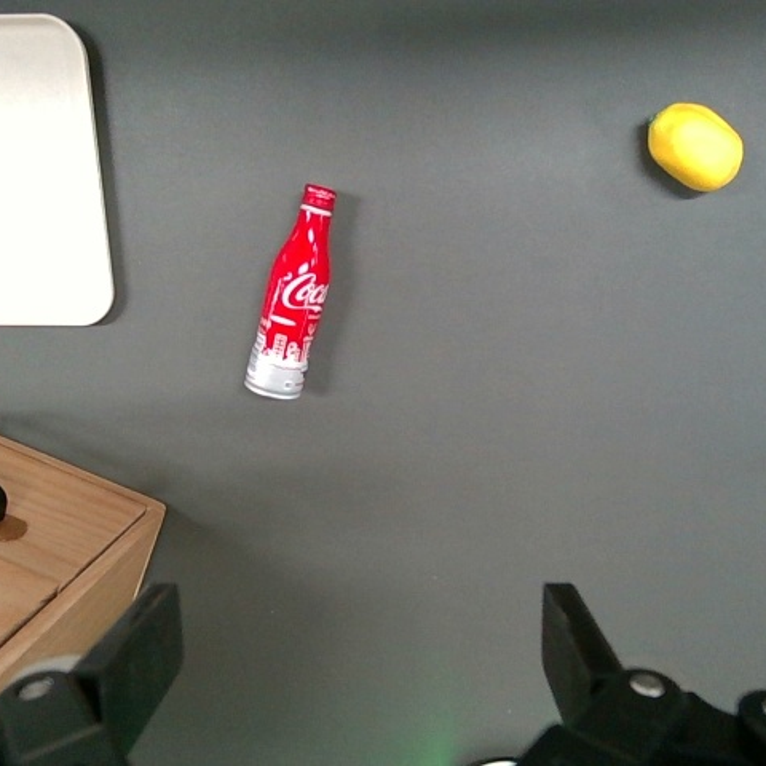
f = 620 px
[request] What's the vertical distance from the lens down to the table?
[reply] roughly 57.3 centimetres
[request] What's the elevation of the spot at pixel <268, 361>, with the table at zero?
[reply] roughly 4.8 centimetres
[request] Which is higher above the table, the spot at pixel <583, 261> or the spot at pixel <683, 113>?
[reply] the spot at pixel <683, 113>
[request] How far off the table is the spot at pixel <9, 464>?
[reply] roughly 4.9 centimetres
